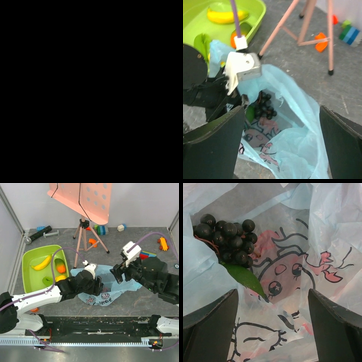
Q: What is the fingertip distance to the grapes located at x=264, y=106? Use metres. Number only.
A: 0.334
